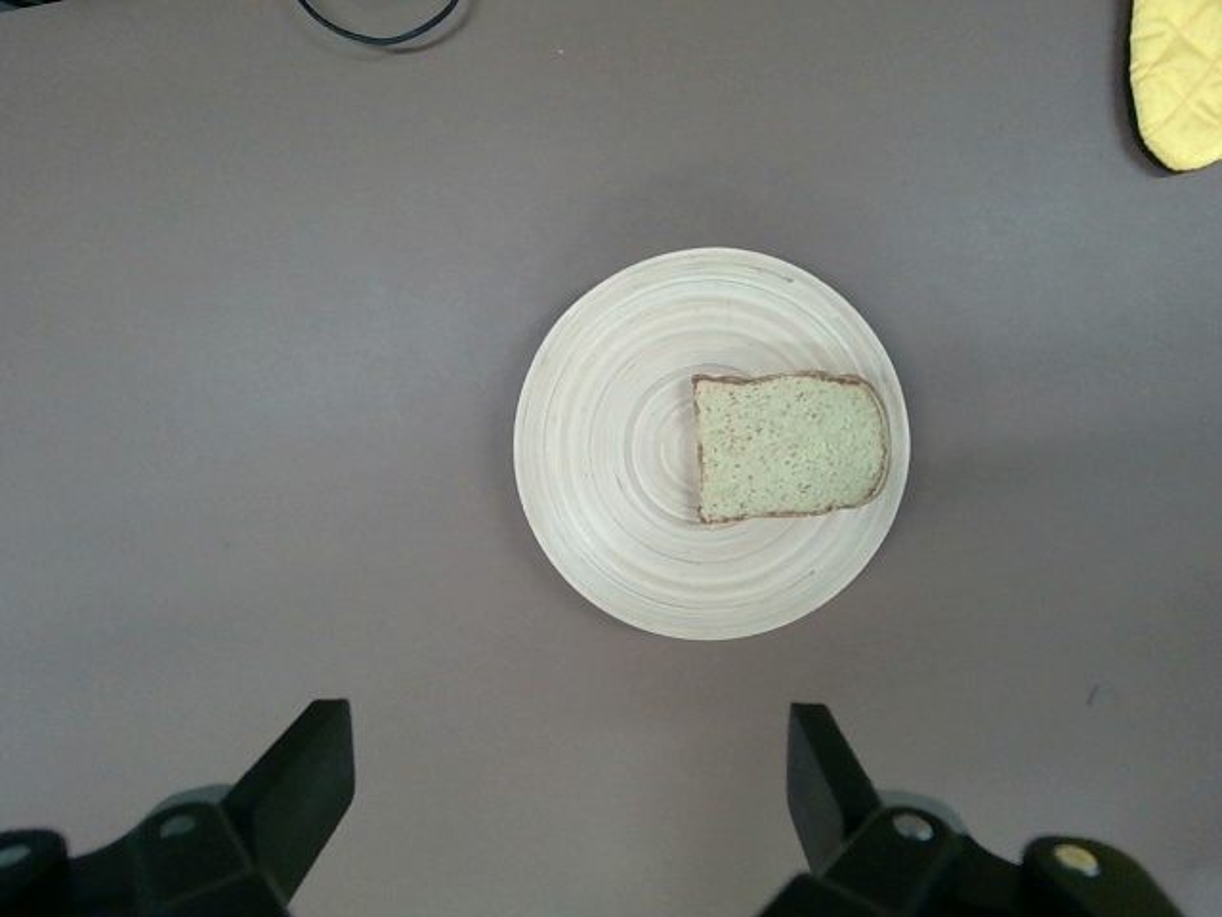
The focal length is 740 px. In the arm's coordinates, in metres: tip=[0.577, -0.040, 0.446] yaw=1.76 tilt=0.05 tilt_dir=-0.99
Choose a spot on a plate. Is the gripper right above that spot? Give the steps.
Plate: pixel (604, 430)
Going straight down, the gripper lands at: (629, 485)
Offset right in the picture ≈ -0.019 m
Offset up in the picture ≈ 0.045 m
Picture right, in the arm's axes = (cos(yaw), sin(yaw)) = (cos(1.76), sin(1.76)) = (-0.188, 0.982)
Picture up, in the arm's axes = (-sin(yaw), cos(yaw)) = (-0.982, -0.188)
Move = offset right × picture right + offset up × picture up = -0.019 × (-0.188, 0.982) + 0.045 × (-0.982, -0.188) = (-0.041, -0.027) m
New position = tip + move = (0.577, -0.040) + (-0.041, -0.027) = (0.536, -0.067) m
Distance to move = √((-0.041)² + (-0.027)²) = 0.049 m
Lined up (within 0.02 m)? 0.049 ≥ 0.02, so no
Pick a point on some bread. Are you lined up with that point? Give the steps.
Bread: pixel (791, 444)
Going straight down, the gripper lands at: (629, 485)
Offset right in the picture ≈ 0.126 m
Offset up in the picture ≈ 0.034 m
Picture right, in the arm's axes = (cos(yaw), sin(yaw)) = (cos(1.76), sin(1.76)) = (-0.188, 0.982)
Picture up, in the arm's axes = (-sin(yaw), cos(yaw)) = (-0.982, -0.188)
Move = offset right × picture right + offset up × picture up = 0.126 × (-0.188, 0.982) + 0.034 × (-0.982, -0.188) = (-0.057, 0.117) m
New position = tip + move = (0.577, -0.040) + (-0.057, 0.117) = (0.520, 0.077) m
Distance to move = √((-0.057)² + 0.117²) = 0.130 m
Lined up (within 0.02 m)? 0.130 ≥ 0.02, so no
